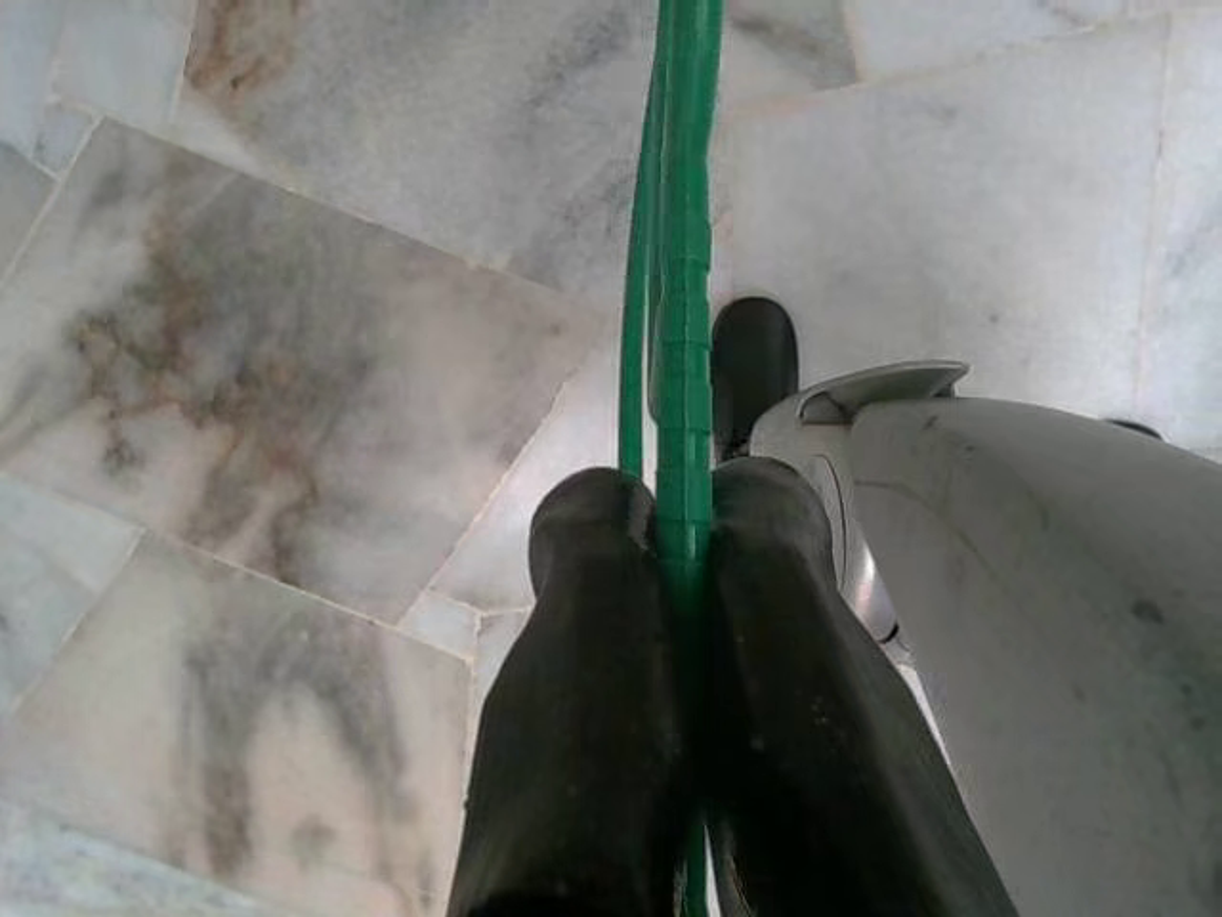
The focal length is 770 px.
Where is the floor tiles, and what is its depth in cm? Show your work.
Location: (247, 346)
Edges: (208, 551), (338, 212)
Span in pixels = sqrt((338 - 208)**2 + (551 - 212)**2) = 363 px
Actual span ~ 31.7 cm
Depth = focal length * actual span / span in pixels = 770 * 31.7 / 363 = 67.2 cm
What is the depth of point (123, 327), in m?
0.64
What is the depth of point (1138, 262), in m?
0.57
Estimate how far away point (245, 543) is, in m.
0.67
